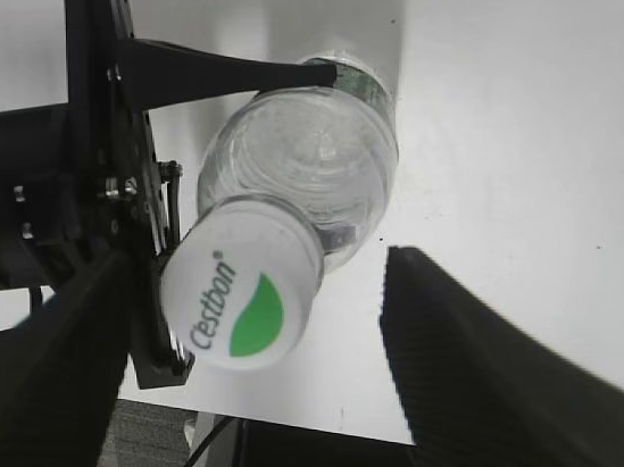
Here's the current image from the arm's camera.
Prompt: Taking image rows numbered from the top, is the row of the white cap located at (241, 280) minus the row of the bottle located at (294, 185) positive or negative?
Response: positive

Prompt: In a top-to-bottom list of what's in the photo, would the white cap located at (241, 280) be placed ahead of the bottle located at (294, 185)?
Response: no

